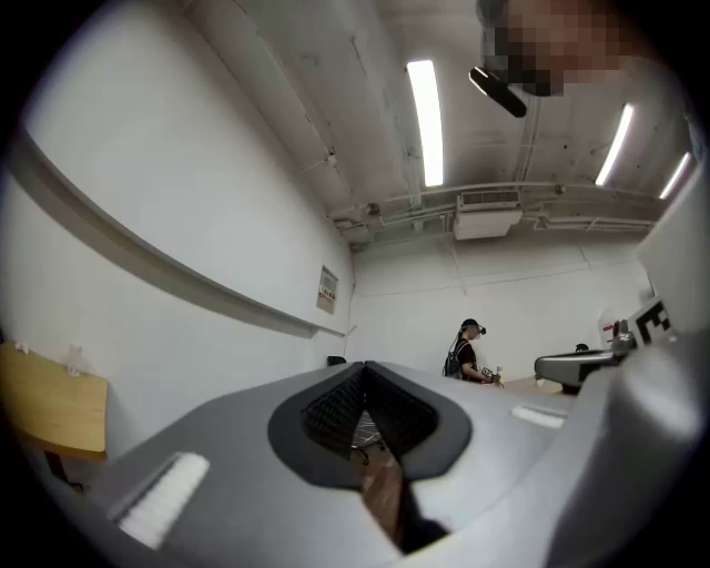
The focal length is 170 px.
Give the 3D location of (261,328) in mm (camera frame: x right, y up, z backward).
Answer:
(-803, -400, -1267)

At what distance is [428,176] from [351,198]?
38.90 inches

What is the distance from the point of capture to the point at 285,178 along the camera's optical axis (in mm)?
1471

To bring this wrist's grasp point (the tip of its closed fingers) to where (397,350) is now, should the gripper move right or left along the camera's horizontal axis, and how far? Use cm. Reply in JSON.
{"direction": "right", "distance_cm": 56.1}

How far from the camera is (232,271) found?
93.6 cm

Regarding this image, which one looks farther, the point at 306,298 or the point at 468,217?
the point at 468,217

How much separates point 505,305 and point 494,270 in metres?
0.560

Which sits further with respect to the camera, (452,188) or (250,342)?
(452,188)

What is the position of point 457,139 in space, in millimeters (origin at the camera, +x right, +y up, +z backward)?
(1199, 1696, -1434)

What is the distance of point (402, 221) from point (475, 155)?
4.494 feet

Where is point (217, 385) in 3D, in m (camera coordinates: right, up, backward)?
(-0.929, -0.699, -0.816)

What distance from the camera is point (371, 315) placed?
8.233ft

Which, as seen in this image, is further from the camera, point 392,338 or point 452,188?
point 392,338

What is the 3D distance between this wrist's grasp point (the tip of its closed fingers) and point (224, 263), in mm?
1157

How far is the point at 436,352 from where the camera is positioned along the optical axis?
1.992 m

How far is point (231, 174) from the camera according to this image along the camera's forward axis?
35.66 inches

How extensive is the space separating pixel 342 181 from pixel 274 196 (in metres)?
0.799

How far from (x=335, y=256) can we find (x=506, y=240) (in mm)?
2811

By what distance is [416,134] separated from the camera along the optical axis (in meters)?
1.360

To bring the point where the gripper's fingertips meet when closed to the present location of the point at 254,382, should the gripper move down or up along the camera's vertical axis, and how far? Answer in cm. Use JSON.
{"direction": "down", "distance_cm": 75.5}

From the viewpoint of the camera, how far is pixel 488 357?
1.713 meters

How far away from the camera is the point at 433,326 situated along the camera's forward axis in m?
2.137

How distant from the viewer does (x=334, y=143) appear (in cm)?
157.6

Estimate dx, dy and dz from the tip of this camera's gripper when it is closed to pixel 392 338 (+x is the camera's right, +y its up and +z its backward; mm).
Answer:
(496, -761, -2153)

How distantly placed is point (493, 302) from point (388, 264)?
66.56 inches
